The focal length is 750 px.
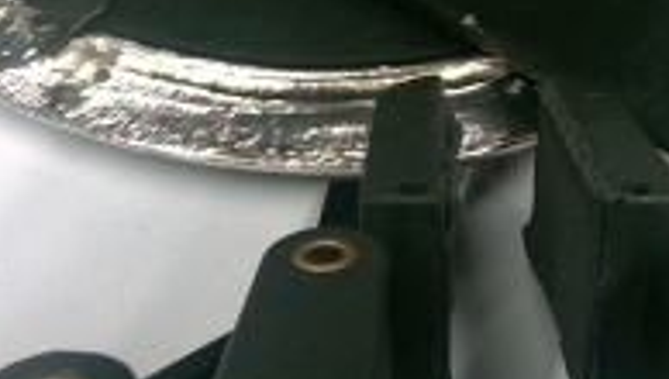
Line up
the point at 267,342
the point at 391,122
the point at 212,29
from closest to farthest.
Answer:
the point at 267,342 → the point at 391,122 → the point at 212,29

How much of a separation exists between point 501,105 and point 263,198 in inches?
1.40

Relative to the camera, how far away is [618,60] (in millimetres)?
93

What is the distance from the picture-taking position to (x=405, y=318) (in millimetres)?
76

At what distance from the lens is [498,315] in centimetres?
10.3

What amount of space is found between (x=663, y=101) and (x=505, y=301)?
3.5 centimetres

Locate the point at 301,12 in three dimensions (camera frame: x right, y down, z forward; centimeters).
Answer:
(-0.4, -2.5, 10.8)

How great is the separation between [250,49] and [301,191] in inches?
0.83

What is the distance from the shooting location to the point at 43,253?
4.51 inches

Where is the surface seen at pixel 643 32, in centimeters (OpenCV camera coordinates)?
(4.1, -2.1, 9.4)

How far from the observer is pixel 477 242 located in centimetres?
10.6

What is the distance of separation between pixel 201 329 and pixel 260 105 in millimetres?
32

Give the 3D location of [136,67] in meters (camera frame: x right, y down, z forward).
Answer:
(-0.027, -0.017, 0.109)

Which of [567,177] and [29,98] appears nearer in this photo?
[567,177]

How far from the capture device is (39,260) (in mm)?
114

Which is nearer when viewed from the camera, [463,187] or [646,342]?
[646,342]

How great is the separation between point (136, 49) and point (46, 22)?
0.014m

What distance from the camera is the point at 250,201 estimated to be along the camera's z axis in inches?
4.28

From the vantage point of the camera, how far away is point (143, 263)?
11.2cm

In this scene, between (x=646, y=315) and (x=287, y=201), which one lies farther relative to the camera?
(x=287, y=201)

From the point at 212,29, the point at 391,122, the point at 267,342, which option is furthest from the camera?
the point at 212,29

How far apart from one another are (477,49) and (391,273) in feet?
0.143

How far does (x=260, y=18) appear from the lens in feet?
0.356
